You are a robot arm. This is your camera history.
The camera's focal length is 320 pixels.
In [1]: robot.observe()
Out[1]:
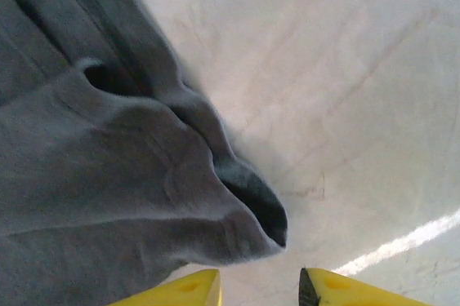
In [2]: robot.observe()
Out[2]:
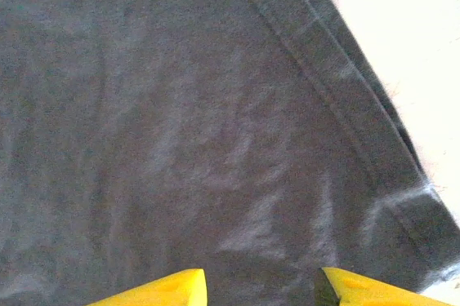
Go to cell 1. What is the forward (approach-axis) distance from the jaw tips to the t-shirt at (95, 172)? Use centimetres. 6
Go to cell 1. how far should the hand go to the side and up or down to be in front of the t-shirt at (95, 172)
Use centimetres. 8 to the left, 0 up
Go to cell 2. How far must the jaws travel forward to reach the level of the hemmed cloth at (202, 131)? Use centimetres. 12
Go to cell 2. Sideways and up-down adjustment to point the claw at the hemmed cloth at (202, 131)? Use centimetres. 3 to the left, 0 up
